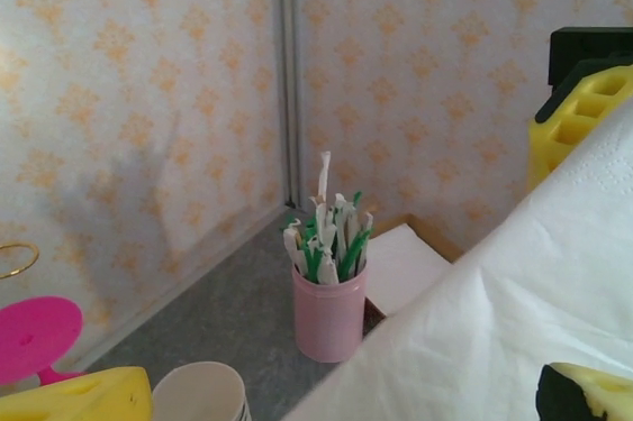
[request] How far does the napkin at (486, 337) sit to either side of the jaws? Measure in millimetres. No need to be exact.
[reply] The horizontal offset in the image from the tool tip to the napkin at (486, 337) is 39 mm to the right.
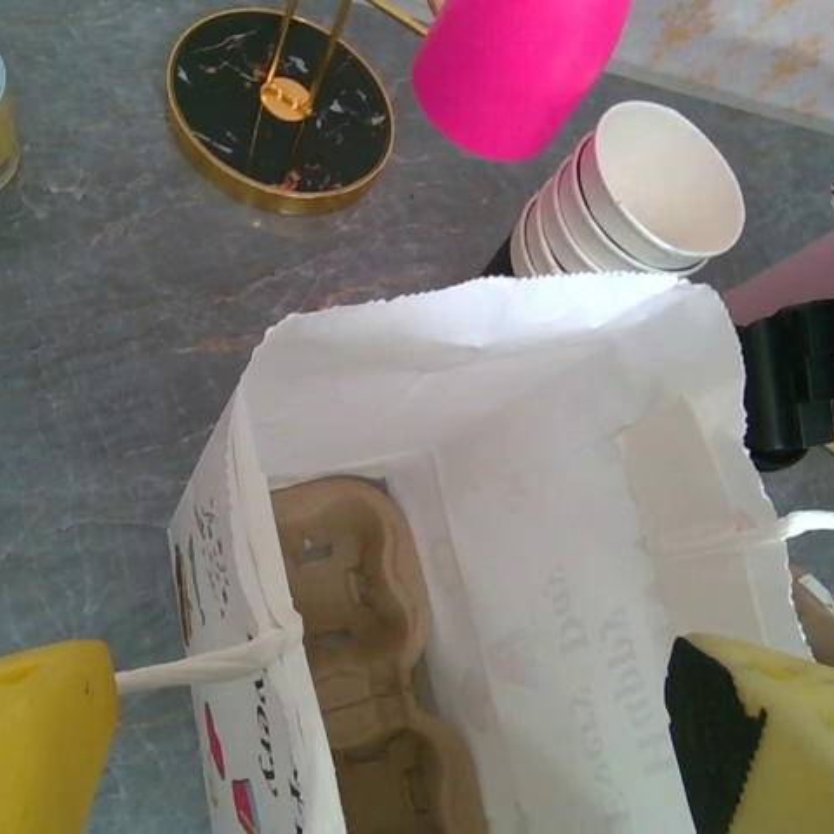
[request] How far does the plain magenta goblet at (518, 70) sit to either side of the jaws? Measure in millimetres. No need to be exact.
[reply] The horizontal offset in the image from the tool tip to the plain magenta goblet at (518, 70) is 56 mm to the right.
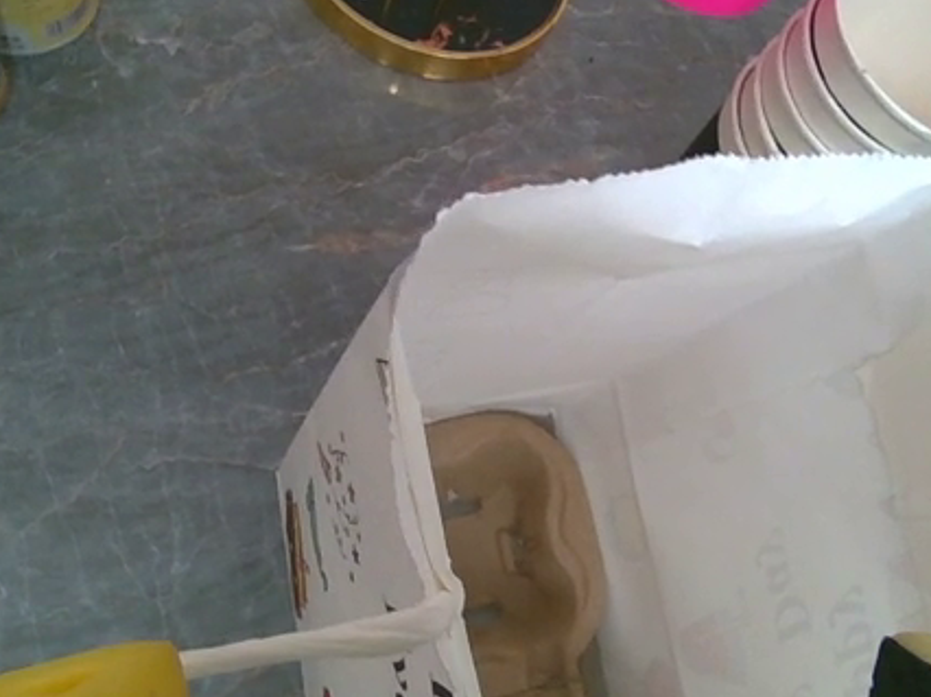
[request] How far does the white paper bag at (807, 383) sit to either side of the jaws? Measure in millimetres. No need to be exact.
[reply] The horizontal offset in the image from the tool tip to the white paper bag at (807, 383) is 74 mm to the right.
